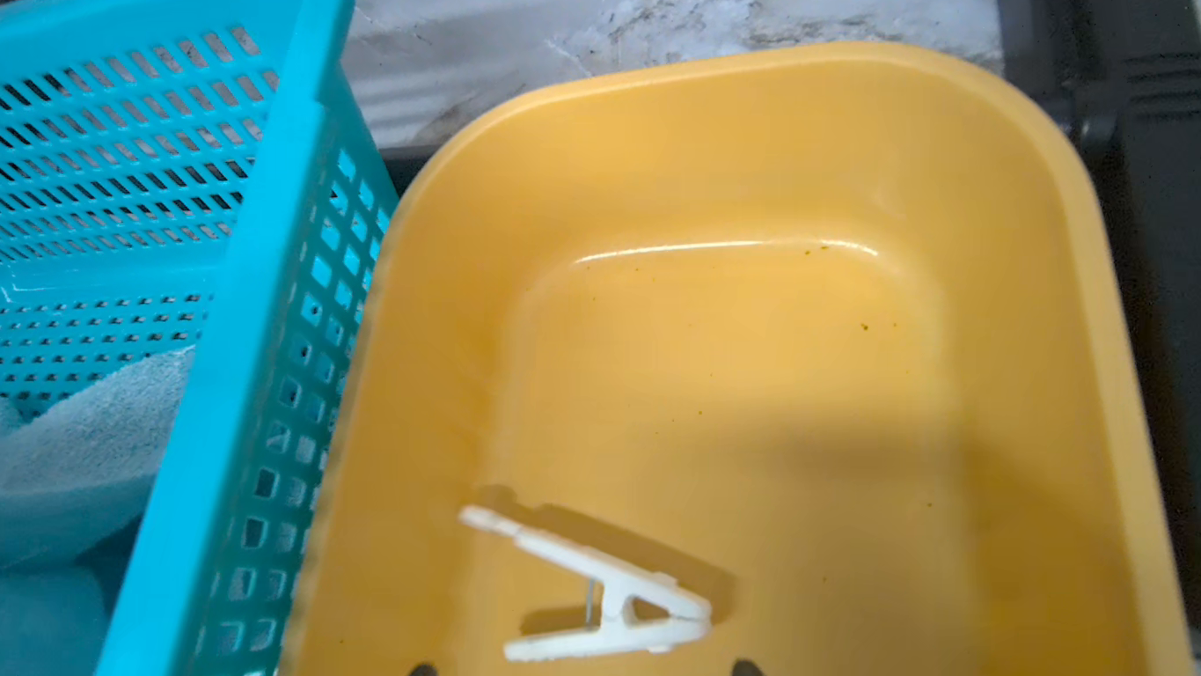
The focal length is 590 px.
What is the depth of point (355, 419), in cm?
14.5
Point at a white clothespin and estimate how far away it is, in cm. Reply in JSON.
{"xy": [626, 616], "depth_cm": 16.7}
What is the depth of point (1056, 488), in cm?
11.7
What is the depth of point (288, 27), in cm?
17.3
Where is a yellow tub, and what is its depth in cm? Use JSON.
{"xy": [757, 347], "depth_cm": 18.3}
